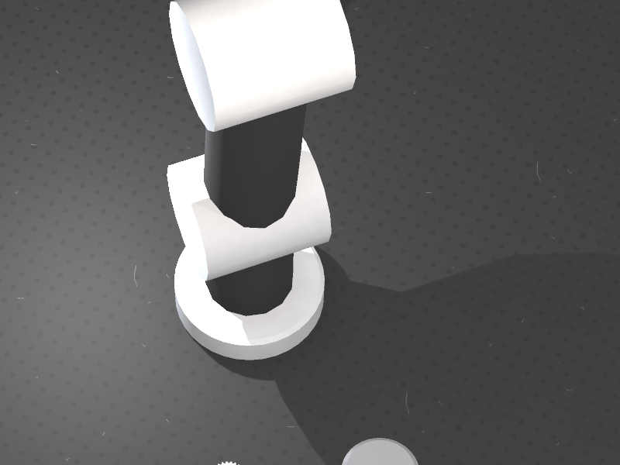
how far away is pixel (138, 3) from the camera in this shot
8.0 feet
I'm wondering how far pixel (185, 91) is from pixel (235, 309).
0.9 feet
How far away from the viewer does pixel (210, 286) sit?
7.2 feet
